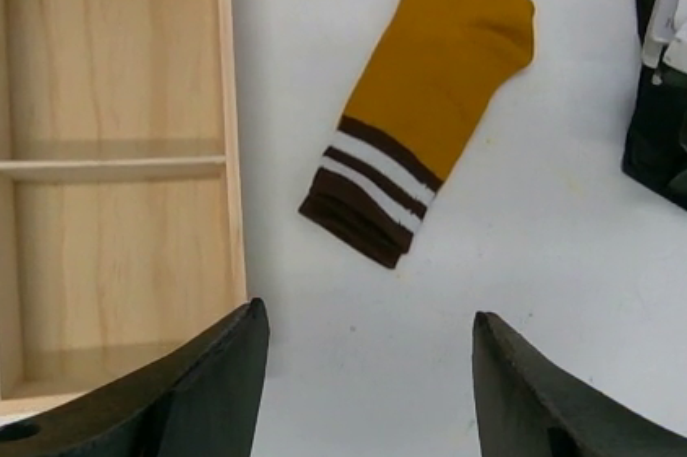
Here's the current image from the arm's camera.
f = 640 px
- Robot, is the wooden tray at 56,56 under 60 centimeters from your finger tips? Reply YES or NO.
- YES.
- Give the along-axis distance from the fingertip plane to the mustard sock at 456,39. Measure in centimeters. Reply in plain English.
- Depth-wise, along the approach, the mustard sock at 456,39 lies in front of the fingers by 27.8 centimeters.
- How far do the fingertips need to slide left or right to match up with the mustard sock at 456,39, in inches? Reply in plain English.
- With respect to the gripper tips, the lateral displacement of the mustard sock at 456,39 is 1.6 inches to the right.
